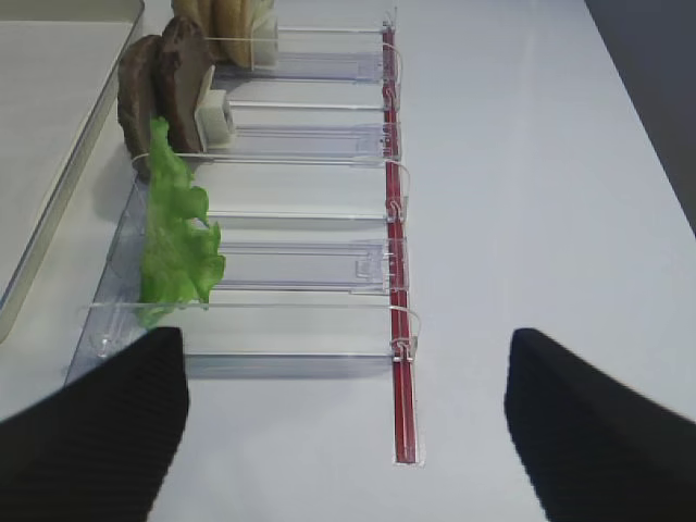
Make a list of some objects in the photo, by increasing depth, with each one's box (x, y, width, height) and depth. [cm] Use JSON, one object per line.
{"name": "green lettuce leaf", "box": [139, 117, 86, 211], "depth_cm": 27.1}
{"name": "bread slice", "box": [212, 0, 40, 69], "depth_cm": 39.9}
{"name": "white tray", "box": [0, 0, 144, 341], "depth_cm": 46.9}

